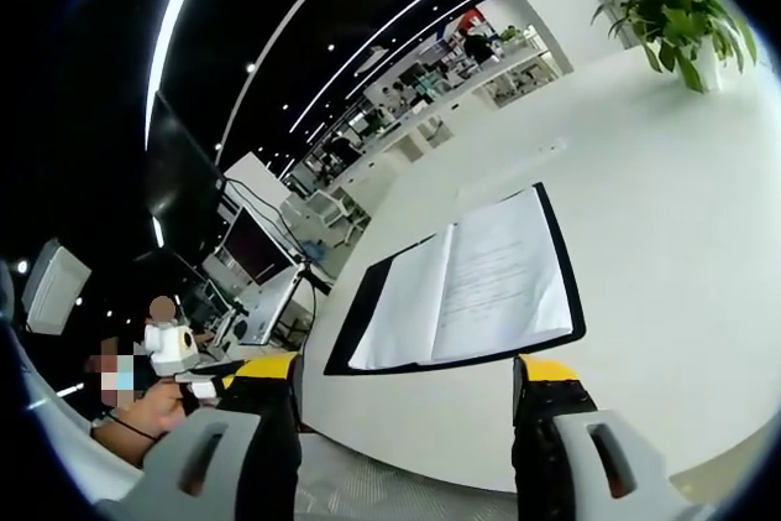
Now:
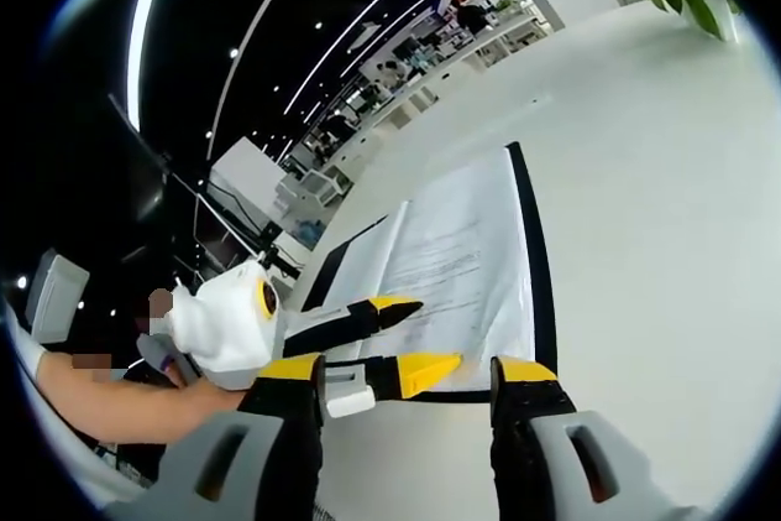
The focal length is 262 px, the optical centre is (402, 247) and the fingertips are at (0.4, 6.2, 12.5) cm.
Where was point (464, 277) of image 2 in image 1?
[514, 278]
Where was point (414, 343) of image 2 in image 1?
[484, 322]
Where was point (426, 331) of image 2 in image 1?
[491, 313]
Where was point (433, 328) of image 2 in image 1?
[495, 311]
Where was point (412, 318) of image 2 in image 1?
[478, 306]
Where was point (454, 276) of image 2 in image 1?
[506, 277]
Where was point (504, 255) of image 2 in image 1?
[543, 263]
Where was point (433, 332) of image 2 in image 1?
[496, 313]
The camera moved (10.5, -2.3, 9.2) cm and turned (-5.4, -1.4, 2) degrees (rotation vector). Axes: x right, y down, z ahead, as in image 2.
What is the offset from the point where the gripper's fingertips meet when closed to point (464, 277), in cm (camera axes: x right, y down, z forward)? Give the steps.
Match in image 1: (514, 278)
Lens distortion: too large to triangulate
Depth by eye ≈ 22.8 cm
Right of the camera = (x − centre x) × depth / focal length = (464 − 402) × 22.8 / 262 = 5.4 cm
Down from the camera = (y − centre y) × depth / focal length = (277 − 247) × 22.8 / 262 = 2.6 cm
From the fingertips = (right, down, depth) − fingertips = (5.4, 2.6, 22.8) − (0.4, 6.2, 12.5) = (5.0, -3.6, 10.3) cm
Between the fingers? no
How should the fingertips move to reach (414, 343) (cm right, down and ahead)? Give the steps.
Match in image 1: (484, 322)
Lens distortion: too large to triangulate
Depth by eye ≈ 21.9 cm
Right of the camera ≈ 1.1 cm
Down from the camera ≈ 8.5 cm
From the fingertips = (right, down, depth) − fingertips = (1.1, 8.5, 21.9) − (0.4, 6.2, 12.5) = (0.7, 2.3, 9.4) cm
Between the fingers? no
